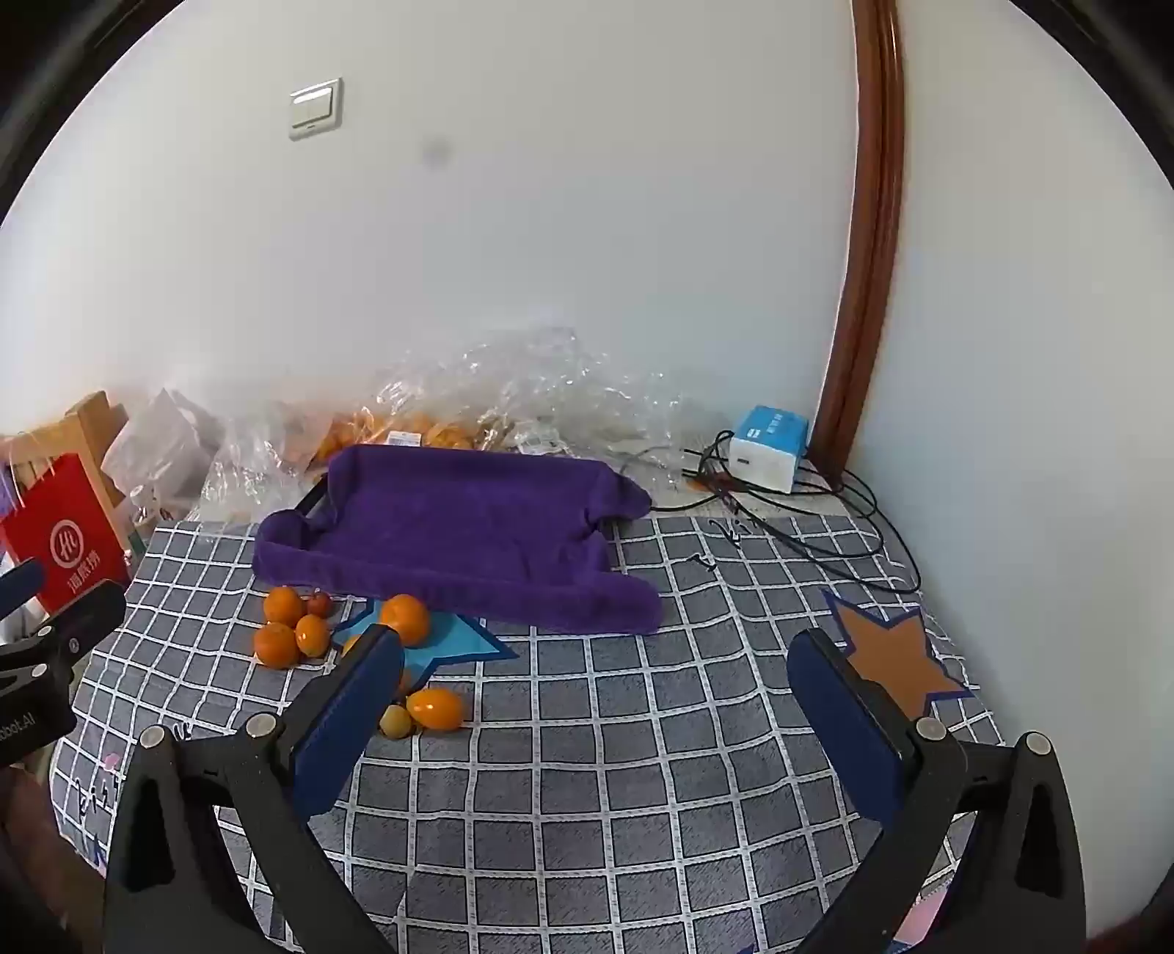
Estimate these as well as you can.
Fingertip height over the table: 19 centimetres
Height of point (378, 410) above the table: 6 centimetres
